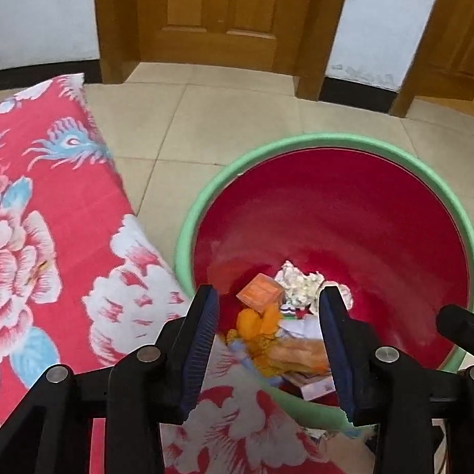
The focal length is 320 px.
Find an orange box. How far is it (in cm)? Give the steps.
Pixel: (261, 291)
Opposite edges: (249, 282), (272, 305)
Apparent span = √((272 - 249)² + (305 - 282)²) = 33 px
Physical span ≈ 4.3 cm
Distance from the camera = focal length × physical span / apparent span = 320 × 4.3 / 33 = 41.7 cm
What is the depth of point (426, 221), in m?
0.28
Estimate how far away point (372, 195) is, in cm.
31.9
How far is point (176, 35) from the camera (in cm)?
126.3
